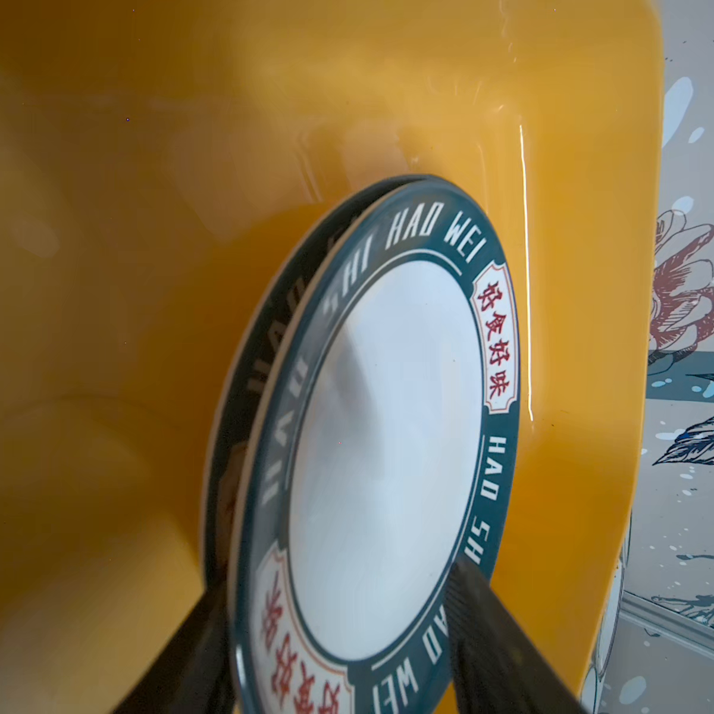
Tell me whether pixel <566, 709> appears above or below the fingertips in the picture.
Pixel <566, 709> appears below the fingertips in the picture.
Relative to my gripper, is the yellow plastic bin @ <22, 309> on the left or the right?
Hmm, left.
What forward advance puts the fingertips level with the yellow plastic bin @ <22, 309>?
1.4 centimetres from the fingertips.
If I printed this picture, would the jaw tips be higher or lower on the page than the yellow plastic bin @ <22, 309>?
In the picture, the jaw tips appear lower than the yellow plastic bin @ <22, 309>.
